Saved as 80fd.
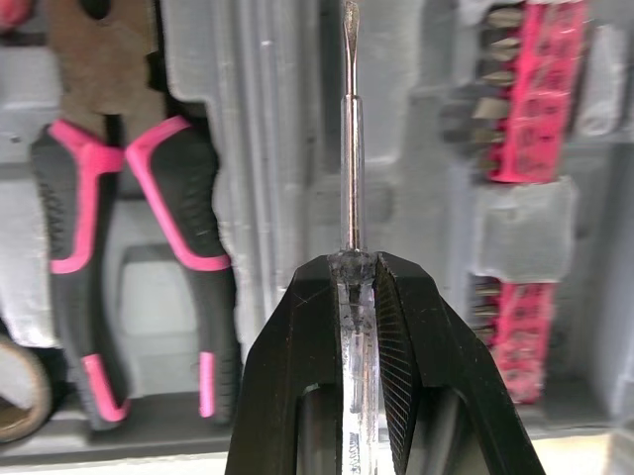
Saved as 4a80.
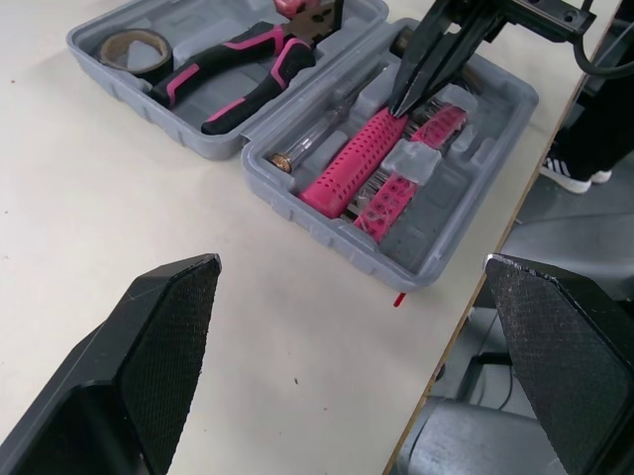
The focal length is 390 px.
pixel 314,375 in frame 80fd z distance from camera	2.4 inches
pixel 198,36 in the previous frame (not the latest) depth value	3.9 inches
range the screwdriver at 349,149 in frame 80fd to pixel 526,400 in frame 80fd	4.3 inches
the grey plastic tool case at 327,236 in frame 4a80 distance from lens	7.7 inches
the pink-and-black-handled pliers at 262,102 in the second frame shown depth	9.1 inches
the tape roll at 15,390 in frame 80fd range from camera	5.2 inches
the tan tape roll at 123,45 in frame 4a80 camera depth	9.3 inches
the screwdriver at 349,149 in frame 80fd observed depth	3.9 inches
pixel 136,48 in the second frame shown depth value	9.3 inches
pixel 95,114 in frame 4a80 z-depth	8.5 inches
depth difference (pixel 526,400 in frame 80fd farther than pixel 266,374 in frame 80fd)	3.0 inches
